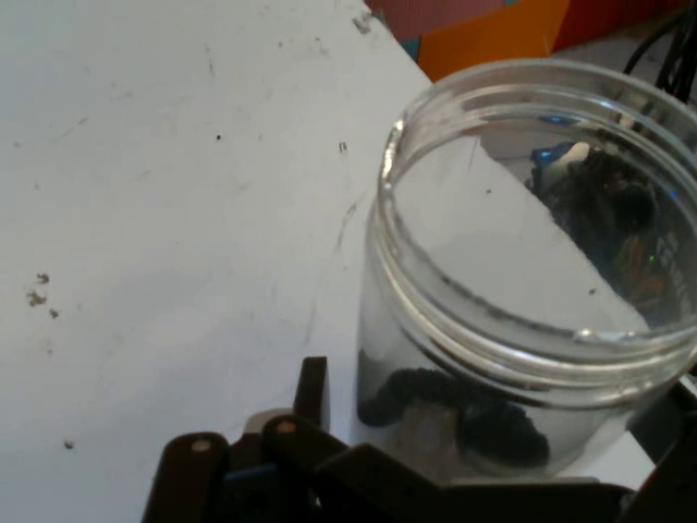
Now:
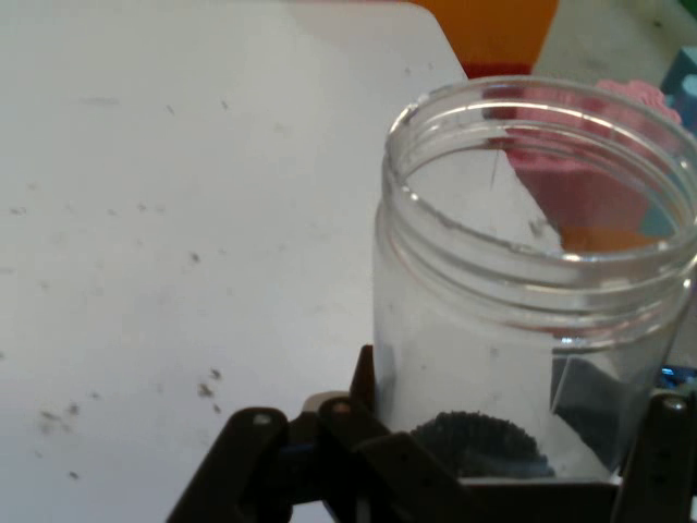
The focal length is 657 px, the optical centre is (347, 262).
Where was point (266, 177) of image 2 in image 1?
[44, 48]
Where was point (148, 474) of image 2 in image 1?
out of view
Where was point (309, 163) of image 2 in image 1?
[92, 19]
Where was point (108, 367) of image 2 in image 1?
out of view
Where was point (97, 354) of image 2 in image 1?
out of view
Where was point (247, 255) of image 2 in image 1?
[46, 142]
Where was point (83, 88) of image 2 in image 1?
out of view
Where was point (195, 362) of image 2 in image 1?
[18, 274]
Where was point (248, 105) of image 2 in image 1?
out of view
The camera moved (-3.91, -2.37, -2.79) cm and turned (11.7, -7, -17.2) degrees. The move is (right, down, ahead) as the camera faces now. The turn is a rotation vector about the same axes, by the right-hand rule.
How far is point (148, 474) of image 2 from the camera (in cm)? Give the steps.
In image 1: out of view, so can't triangulate
Depth by eye ≈ 31.2 cm
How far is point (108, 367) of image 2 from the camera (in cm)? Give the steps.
In image 1: out of view, so can't triangulate
Depth by eye ≈ 34.8 cm
